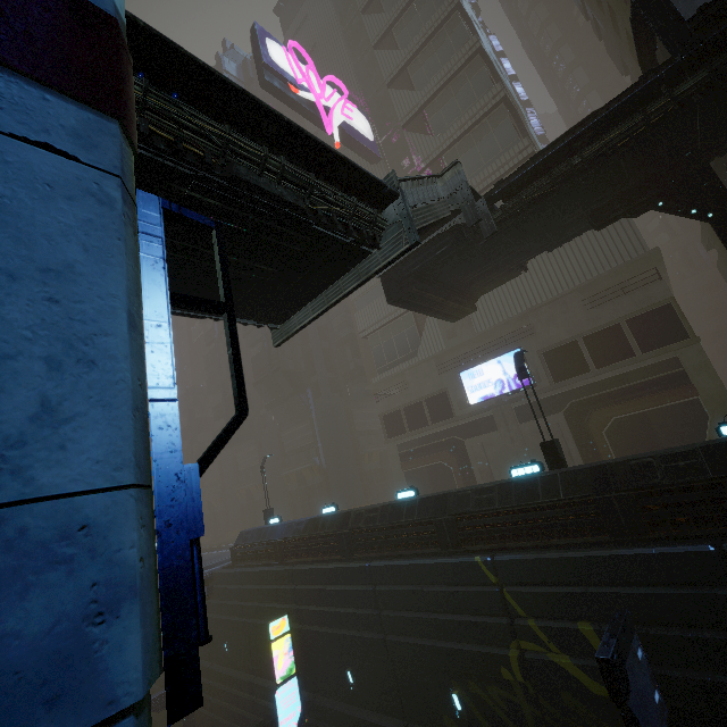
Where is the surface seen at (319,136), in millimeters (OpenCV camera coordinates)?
(-5546, -28737, 46094)

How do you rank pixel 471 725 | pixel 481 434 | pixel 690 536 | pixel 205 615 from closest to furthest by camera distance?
pixel 205 615 → pixel 690 536 → pixel 471 725 → pixel 481 434

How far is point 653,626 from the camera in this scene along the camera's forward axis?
958cm

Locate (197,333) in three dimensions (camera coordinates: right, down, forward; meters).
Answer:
(-30.82, -5.57, 67.31)

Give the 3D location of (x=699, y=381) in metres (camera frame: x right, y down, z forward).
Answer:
(18.71, 0.98, 20.27)

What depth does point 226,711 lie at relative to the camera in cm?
2333

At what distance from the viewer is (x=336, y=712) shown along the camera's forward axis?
16.8 metres

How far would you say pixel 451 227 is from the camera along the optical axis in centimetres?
1457

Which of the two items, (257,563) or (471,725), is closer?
(471,725)

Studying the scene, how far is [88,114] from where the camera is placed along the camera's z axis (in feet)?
8.00

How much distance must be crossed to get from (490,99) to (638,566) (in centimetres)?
3414

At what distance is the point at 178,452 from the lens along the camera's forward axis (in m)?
2.32

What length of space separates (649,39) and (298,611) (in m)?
29.2

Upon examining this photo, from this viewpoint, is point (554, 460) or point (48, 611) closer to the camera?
point (48, 611)

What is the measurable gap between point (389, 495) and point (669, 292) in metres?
31.4

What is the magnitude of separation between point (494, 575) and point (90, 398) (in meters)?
13.9

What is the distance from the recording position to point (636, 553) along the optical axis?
9.77 metres

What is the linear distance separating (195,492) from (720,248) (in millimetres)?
35090

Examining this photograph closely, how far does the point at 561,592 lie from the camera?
35.8 ft

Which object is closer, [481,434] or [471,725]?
[471,725]

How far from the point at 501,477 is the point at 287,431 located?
2665 cm

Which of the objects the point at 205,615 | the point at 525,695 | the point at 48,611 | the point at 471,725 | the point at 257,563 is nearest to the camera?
the point at 48,611

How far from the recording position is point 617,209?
13.7 meters
